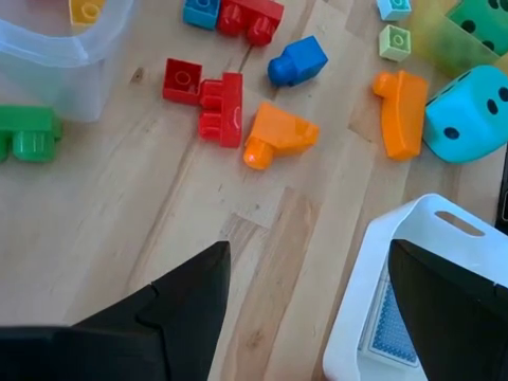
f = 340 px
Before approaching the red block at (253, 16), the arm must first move 3.9 cm to the left and 10.7 cm up.
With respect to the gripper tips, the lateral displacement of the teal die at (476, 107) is 19.1 cm to the right.
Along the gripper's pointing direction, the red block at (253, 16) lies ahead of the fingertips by 29.2 cm.
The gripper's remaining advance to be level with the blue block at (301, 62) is 27.4 cm.
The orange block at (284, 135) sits 22.6 cm from the gripper's fingertips.
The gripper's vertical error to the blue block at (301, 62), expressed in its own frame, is 6.2 cm up.
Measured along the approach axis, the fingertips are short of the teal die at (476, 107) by 26.5 cm.
